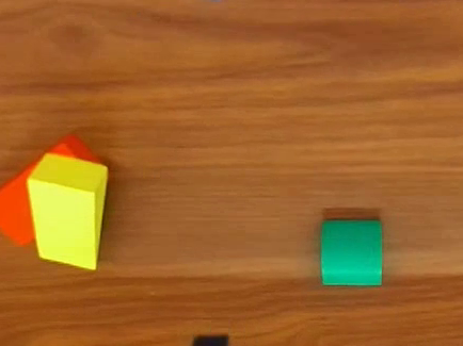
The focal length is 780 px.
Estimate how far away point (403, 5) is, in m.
0.33
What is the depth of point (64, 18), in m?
0.34
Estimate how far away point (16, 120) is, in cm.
37.4
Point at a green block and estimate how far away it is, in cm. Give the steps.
Pixel: (353, 260)
Edges: (351, 220), (351, 285)
Size in the image = 285 − 220 = 65 px
Physical size ≈ 3.2 cm
Depth = focal length × physical size ÷ size in the image = 780 × 3.2 ÷ 65 = 38.4 cm
